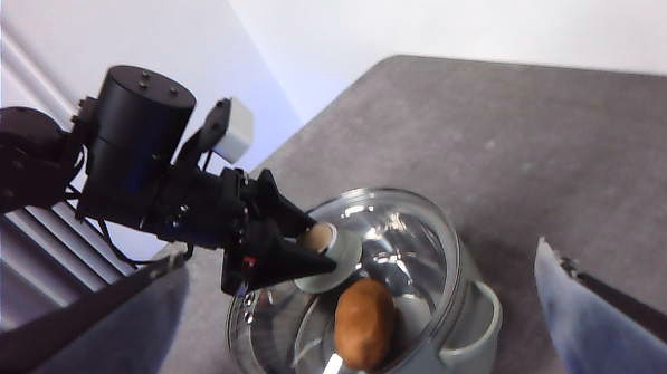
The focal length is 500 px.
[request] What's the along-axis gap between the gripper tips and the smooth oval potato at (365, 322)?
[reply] Looks like 0.24 m.
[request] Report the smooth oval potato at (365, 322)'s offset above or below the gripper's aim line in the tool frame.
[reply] It's 0.21 m down in the gripper's frame.
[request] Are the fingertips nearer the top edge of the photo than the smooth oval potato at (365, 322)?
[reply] Yes.
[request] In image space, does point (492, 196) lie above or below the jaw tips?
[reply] Point (492, 196) appears above the jaw tips in the image.
